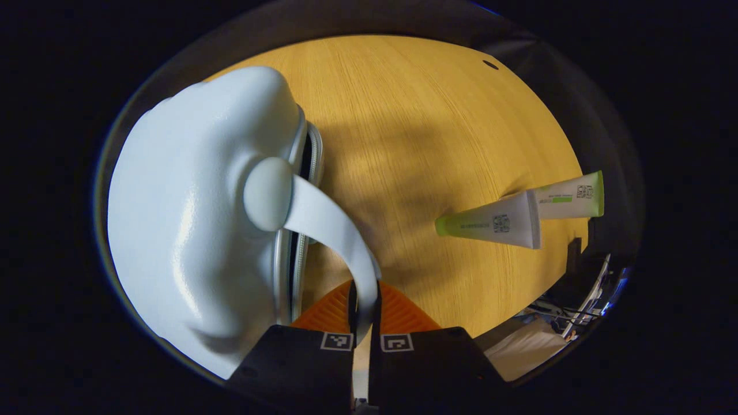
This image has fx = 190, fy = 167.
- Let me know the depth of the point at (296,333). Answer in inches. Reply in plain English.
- The point at (296,333) has a depth from the camera of 2.5 inches.
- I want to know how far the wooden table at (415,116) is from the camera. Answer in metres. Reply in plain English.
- The depth of the wooden table at (415,116) is 0.207 metres.
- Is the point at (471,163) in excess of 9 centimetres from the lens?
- Yes
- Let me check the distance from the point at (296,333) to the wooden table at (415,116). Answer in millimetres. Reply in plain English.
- The distance from the point at (296,333) to the wooden table at (415,116) is 270 millimetres.
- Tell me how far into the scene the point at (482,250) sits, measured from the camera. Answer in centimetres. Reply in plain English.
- In camera coordinates, the point at (482,250) has a depth of 19.7 centimetres.
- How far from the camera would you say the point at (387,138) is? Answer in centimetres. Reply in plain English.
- The point at (387,138) has a depth from the camera of 20.1 centimetres.
